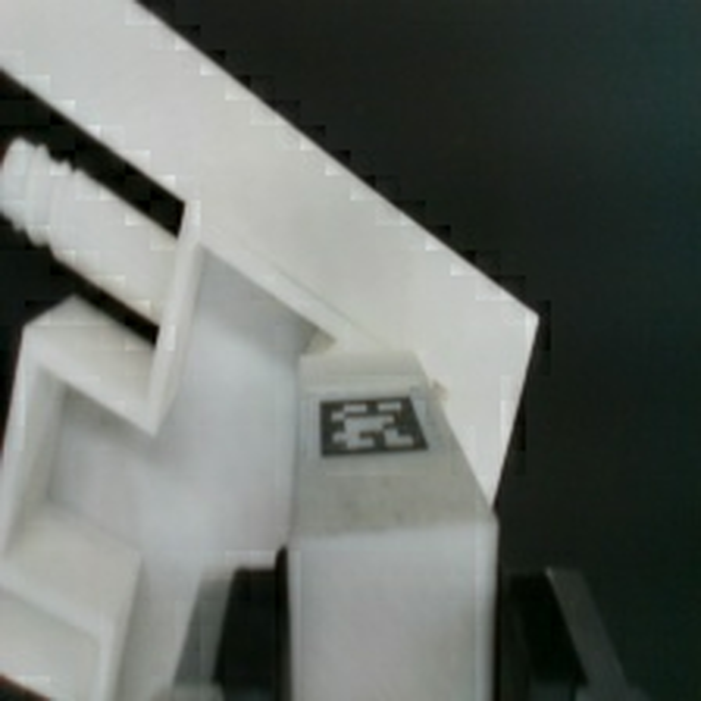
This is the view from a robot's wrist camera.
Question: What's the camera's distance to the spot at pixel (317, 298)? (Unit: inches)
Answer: Around 5.1 inches.

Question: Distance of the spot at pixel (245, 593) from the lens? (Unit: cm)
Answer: Around 7.9 centimetres.

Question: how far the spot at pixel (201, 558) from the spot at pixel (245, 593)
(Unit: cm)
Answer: Around 9.5 centimetres.

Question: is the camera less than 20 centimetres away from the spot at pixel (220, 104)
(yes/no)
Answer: Yes.

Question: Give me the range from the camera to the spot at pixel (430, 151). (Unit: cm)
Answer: Around 16.0 centimetres.

